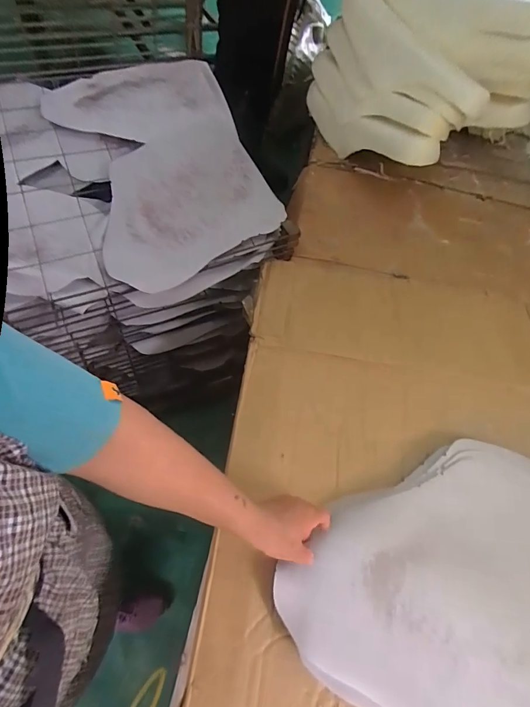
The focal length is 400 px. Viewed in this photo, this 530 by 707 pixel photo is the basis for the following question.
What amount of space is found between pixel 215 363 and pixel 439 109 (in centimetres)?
84.9

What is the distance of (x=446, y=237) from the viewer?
1.00 metres

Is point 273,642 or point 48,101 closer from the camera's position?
point 273,642

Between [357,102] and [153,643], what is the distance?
151.3 centimetres

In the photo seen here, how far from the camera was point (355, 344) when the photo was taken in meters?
0.76

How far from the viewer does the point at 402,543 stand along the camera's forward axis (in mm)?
548

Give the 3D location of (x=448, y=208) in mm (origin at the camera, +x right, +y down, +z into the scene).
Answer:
(483, -382, 1055)

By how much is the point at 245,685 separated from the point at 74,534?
27.8 centimetres

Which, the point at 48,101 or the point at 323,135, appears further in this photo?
the point at 323,135

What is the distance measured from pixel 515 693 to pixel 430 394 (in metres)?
0.41

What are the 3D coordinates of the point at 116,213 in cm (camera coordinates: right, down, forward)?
(-30.9, -29.0, 83.4)

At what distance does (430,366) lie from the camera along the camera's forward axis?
2.374 ft

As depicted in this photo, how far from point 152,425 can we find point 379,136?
93.7 cm

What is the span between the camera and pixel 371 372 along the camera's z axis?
731 mm

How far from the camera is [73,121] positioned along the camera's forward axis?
98.7 cm

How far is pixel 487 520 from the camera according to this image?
57.5cm

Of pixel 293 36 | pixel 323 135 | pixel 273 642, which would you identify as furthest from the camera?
pixel 293 36

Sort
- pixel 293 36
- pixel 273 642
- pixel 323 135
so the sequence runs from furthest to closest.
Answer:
pixel 293 36, pixel 323 135, pixel 273 642

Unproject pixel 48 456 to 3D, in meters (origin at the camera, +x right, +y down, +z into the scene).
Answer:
(-0.177, 0.084, 0.329)

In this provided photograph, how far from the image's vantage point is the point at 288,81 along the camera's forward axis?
214.4cm

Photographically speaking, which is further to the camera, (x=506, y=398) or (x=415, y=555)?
(x=506, y=398)

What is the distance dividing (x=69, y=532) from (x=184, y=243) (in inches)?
22.23

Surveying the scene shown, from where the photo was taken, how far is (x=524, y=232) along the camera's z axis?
1.03m
